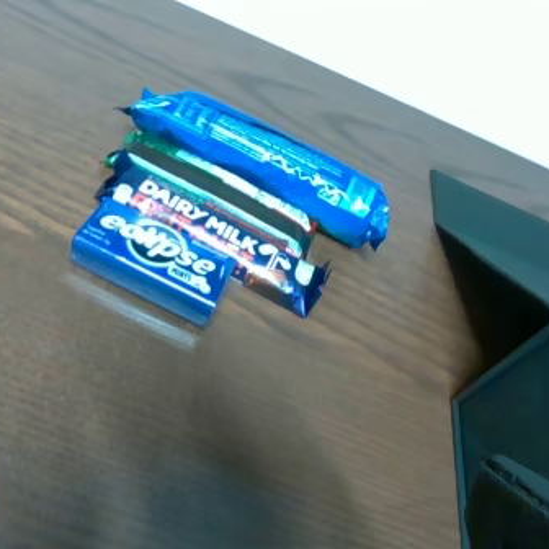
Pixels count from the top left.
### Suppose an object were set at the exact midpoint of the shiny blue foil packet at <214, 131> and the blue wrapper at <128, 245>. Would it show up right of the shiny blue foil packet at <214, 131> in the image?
No.

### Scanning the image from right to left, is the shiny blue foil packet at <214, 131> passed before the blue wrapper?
Yes.

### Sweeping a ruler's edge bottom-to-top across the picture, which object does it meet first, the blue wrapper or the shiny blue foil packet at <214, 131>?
The blue wrapper.

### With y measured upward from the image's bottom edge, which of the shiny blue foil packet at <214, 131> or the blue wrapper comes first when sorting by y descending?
The shiny blue foil packet.

